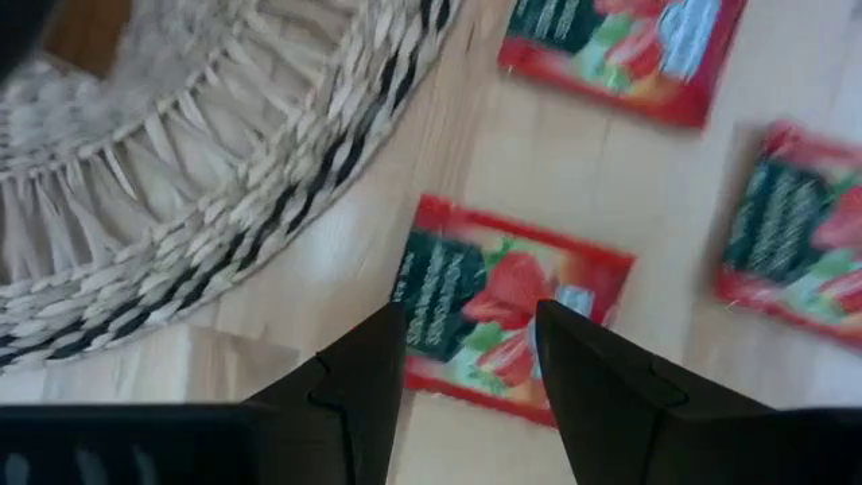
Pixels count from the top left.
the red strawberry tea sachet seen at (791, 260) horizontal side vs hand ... right
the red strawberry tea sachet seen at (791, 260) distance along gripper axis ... 41 mm
